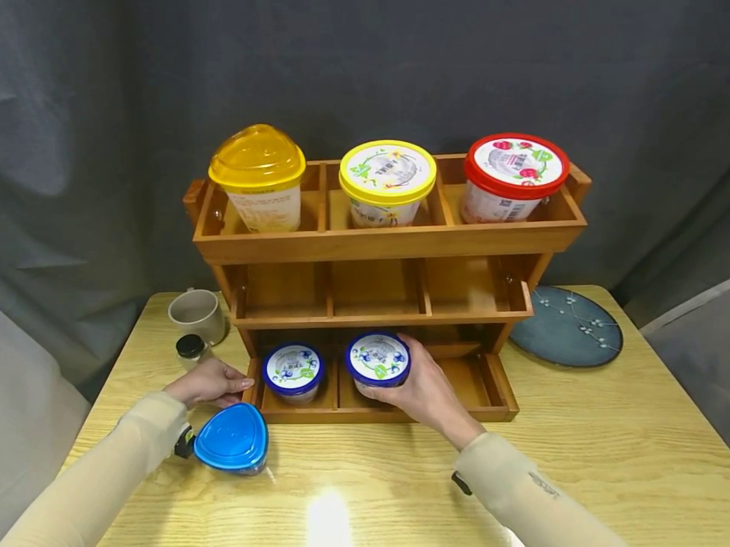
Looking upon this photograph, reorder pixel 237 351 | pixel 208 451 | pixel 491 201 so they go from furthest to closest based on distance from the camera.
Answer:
pixel 237 351 → pixel 208 451 → pixel 491 201

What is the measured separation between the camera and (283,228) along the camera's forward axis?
1.353 feet

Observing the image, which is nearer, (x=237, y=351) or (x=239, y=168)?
(x=239, y=168)

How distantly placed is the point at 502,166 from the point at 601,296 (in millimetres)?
571

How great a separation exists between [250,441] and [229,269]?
0.254 meters

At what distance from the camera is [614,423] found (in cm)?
61.7

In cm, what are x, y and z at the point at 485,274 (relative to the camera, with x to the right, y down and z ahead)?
(17.3, 0.1, 56.1)

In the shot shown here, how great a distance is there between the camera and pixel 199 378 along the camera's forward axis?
51.2 centimetres

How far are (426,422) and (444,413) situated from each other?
0.030 metres

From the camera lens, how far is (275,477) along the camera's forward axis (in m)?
0.541

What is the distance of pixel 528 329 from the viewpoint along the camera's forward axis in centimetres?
74.9

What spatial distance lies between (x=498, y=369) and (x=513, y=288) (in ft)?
0.580

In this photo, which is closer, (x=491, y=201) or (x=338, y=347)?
(x=491, y=201)

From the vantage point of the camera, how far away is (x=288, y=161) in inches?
13.49

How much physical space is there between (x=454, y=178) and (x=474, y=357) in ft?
1.243

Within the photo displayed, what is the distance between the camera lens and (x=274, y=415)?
0.576 metres

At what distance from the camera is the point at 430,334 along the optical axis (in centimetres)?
74.2

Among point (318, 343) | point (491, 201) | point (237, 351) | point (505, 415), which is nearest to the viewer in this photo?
point (491, 201)

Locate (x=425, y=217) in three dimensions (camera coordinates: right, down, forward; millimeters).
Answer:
(70, -74, 450)

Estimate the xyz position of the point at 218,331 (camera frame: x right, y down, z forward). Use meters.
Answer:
(-0.284, 0.125, 0.694)

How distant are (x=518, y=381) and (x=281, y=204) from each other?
0.528m

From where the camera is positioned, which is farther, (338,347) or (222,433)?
(338,347)

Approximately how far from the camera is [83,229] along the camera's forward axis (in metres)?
0.482
